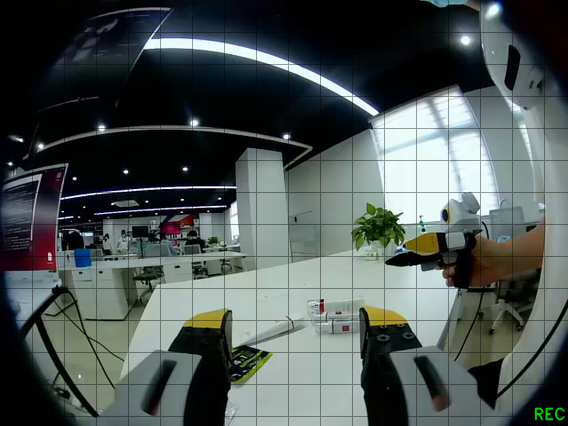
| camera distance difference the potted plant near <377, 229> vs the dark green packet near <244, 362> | 29.4 inches |
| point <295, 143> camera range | 125.7 inches |
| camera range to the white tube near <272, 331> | 14.5 inches |
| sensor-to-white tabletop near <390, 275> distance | 28.7 inches |
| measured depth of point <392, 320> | 3.2 inches |
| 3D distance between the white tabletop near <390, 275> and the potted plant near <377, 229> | 13.9 inches |
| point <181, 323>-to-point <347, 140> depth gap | 96.4 inches |
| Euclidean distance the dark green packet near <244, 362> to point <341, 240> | 116.1 inches |
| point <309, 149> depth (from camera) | 138.3 inches |
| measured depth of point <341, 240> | 121.0 inches |
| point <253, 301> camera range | 24.8 inches |
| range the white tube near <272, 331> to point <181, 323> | 11.1 inches |
